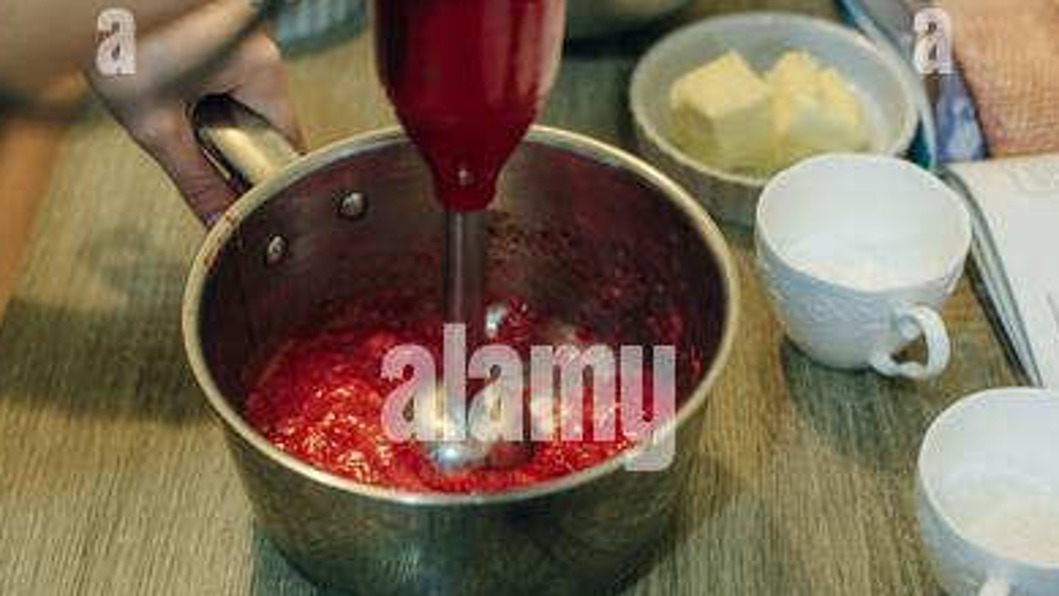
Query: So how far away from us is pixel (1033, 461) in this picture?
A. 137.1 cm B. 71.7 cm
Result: B
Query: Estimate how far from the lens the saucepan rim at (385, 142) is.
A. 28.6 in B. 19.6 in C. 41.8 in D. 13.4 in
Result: A
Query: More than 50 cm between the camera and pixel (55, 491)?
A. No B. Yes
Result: B
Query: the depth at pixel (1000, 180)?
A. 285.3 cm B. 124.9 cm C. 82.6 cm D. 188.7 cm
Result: C
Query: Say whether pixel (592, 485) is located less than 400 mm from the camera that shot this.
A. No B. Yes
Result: A
